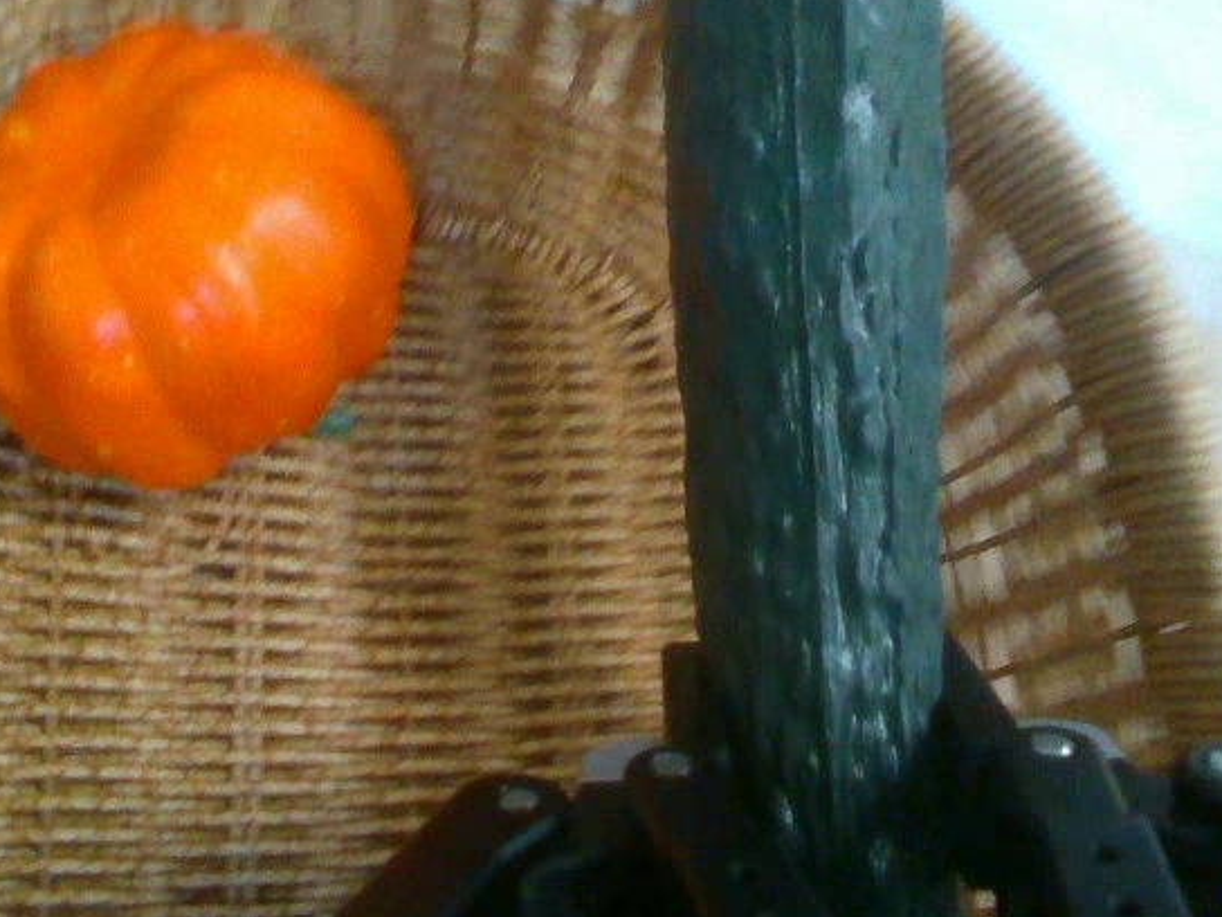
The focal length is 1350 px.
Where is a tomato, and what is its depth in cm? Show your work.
Pixel: (162, 252)
Endpoints: (14, 101), (326, 401)
Span in the image = sqrt((326 - 14)**2 + (401 - 101)**2) = 433 px
True span ~ 7.3 cm
Distance = focal length * true span / span in the image = 1350 * 7.3 / 433 = 22.8 cm
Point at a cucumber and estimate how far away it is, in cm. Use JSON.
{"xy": [812, 401], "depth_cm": 14.4}
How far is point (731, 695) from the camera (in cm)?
15.1
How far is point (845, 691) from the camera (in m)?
0.145
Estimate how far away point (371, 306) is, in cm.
23.0
